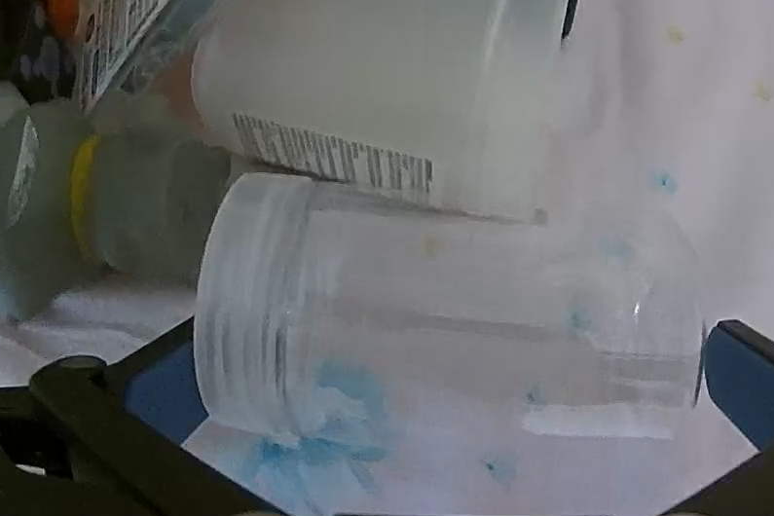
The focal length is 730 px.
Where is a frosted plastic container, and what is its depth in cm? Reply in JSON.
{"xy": [387, 63], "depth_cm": 16.0}
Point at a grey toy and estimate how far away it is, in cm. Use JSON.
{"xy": [57, 204], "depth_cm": 14.1}
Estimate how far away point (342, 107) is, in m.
0.157
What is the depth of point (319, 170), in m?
0.169
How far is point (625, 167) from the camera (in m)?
0.191
